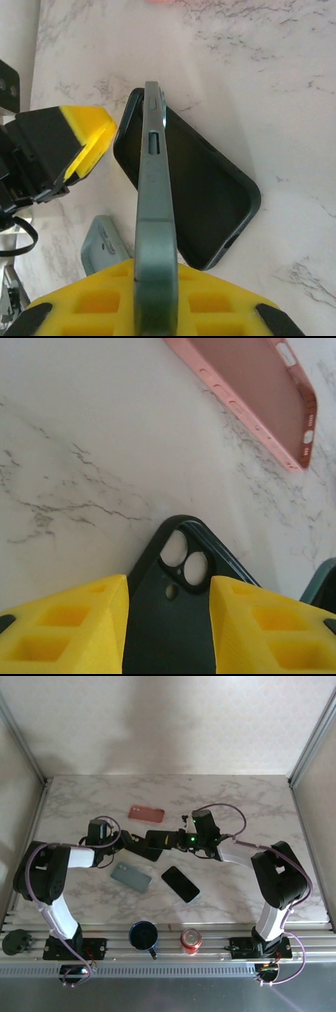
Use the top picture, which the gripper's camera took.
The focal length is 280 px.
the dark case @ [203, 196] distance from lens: 19 cm
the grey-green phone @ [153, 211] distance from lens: 7 cm
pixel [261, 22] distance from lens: 17 cm
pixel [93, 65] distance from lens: 33 cm
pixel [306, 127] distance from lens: 14 cm
